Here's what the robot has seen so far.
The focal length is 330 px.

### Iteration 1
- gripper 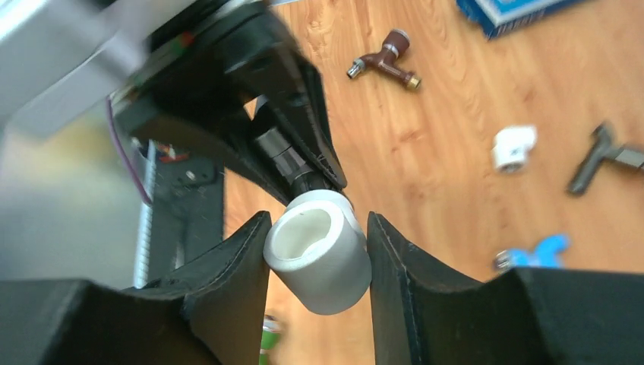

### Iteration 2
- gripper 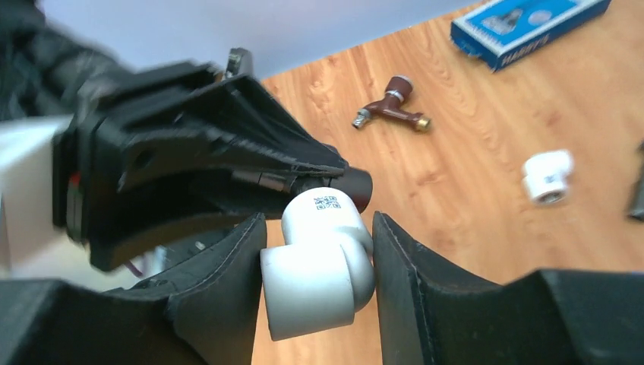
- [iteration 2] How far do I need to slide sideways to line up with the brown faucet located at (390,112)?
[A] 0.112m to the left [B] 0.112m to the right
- B
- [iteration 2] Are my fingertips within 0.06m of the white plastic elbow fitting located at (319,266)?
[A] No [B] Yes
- B
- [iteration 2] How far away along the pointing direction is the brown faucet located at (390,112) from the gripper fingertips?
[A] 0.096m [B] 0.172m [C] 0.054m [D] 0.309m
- D
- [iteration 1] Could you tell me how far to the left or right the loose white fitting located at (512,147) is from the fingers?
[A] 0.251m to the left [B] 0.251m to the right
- B
